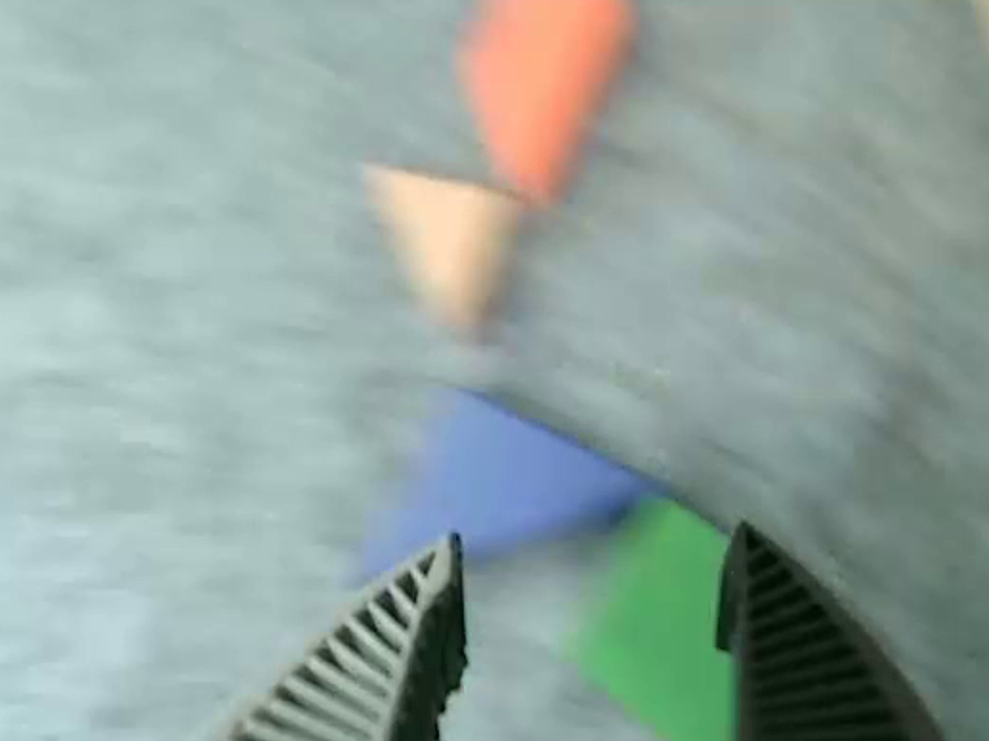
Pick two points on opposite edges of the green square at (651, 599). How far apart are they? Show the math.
True size: about 3.9 cm
Opposite edges: (651, 503), (651, 730)
Size in pixels = 730 - 503 = 227 px
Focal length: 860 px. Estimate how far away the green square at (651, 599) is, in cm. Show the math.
Distance from the camera = focal length * true size / size in pixels = 860 * 3.9 / 227 = 14.8 cm
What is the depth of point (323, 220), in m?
0.20
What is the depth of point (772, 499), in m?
0.15
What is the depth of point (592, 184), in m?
0.18
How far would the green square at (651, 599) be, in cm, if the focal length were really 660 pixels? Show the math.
Distance from the camera = focal length * true size / size in pixels = 660 * 3.9 / 227 = 11.3 cm
